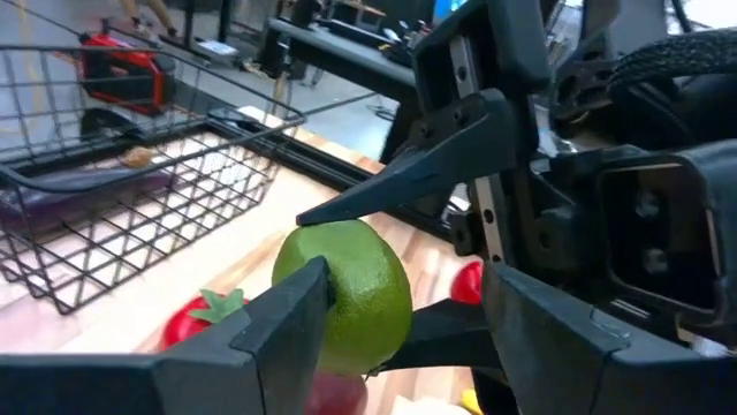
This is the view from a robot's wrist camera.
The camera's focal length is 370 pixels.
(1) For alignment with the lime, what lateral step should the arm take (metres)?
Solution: 0.016 m left
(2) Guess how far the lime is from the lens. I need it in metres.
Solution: 0.105 m
